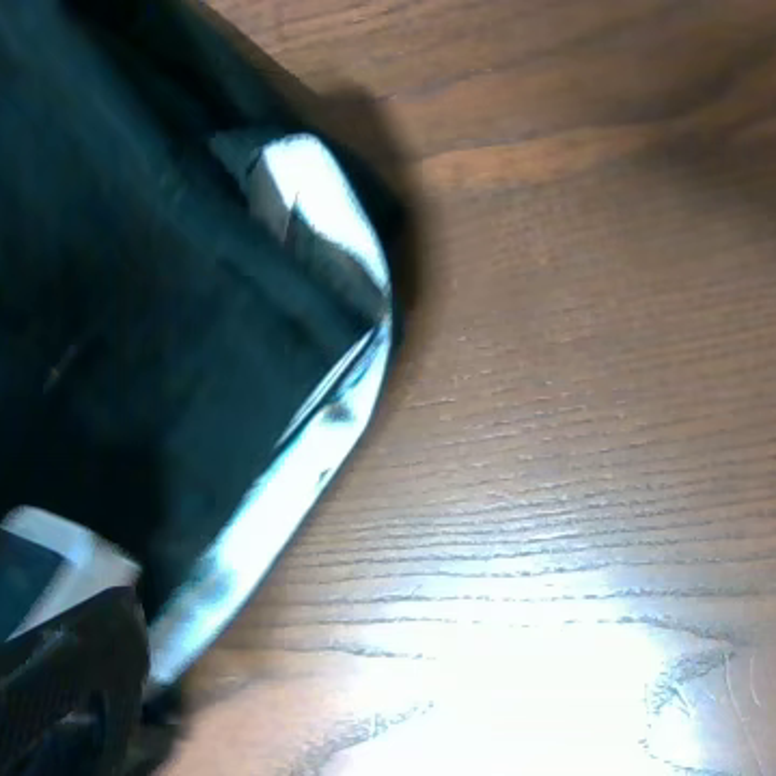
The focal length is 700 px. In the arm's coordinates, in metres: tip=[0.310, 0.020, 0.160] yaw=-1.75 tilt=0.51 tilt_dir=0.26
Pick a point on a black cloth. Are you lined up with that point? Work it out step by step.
Black cloth: pixel (76, 337)
Going straight down, the gripper lands at: (592, 491)
Error right in the picture: about -0.209 m
Error up in the picture: about 0.059 m
Picture right, in the arm's axes = (cos(yaw), sin(yaw)) = (cos(-1.75), sin(-1.75)) = (-0.178, -0.984)
Picture up, in the arm's axes = (-sin(yaw), cos(yaw)) = (0.984, -0.178)
Move = error right * picture right + error up * picture up = -0.209 * (-0.178, -0.984) + 0.059 * (0.984, -0.178) = (0.095, 0.195) m
Target = tip + move = (0.310, 0.020) + (0.095, 0.195) = (0.405, 0.215) m
Distance to move = sqrt(0.095^2 + 0.195^2) = 0.217 m
Lined up (within 0.02 m)? 0.217 >= 0.02, so no
